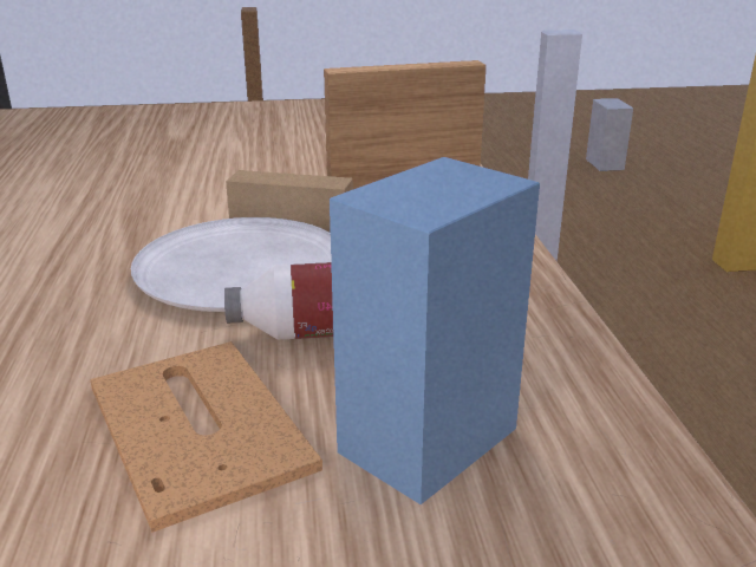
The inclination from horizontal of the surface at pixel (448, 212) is 0 deg.
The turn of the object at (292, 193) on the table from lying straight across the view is 12 deg.
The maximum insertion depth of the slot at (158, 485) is 7 millimeters.
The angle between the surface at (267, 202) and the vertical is 0 deg.
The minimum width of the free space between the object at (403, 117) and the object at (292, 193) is 93 millimeters.
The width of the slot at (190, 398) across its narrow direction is 19 millimeters.
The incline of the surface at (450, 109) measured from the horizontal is 90 deg.
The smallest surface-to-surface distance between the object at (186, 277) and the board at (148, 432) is 48 millimeters.
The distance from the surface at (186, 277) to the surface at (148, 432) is 254 millimeters.
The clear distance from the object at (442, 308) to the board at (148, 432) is 16 millimeters.
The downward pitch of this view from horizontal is 27 deg.
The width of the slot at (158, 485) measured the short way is 6 millimeters.
